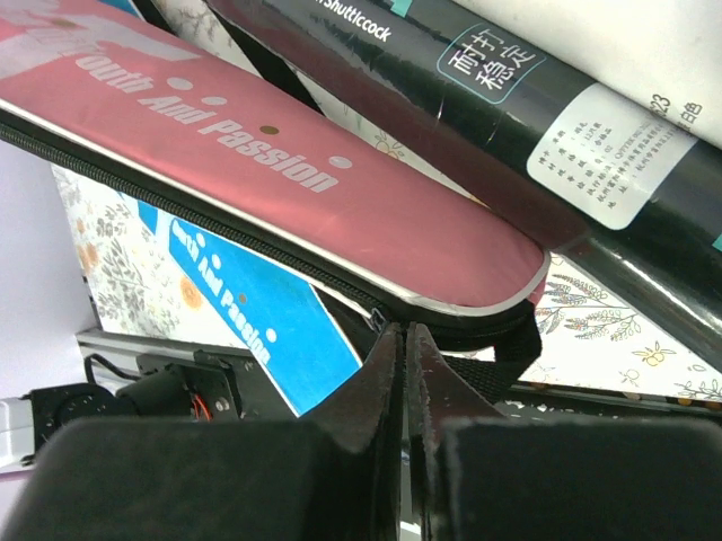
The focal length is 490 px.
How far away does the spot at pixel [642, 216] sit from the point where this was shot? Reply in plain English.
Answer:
Maybe 15.5 cm.
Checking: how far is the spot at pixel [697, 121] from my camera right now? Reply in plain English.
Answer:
It's about 14.9 cm away.
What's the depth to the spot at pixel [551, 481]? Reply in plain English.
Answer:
3.0 cm from the camera.
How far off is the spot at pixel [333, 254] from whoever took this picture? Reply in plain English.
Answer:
It's roughly 16.1 cm from the lens.
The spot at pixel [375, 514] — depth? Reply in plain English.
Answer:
5.7 cm.
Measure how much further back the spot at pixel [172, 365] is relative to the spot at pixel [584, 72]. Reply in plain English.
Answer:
Around 38.2 cm, I think.
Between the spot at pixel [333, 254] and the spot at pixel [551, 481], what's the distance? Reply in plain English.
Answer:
Approximately 13.4 cm.
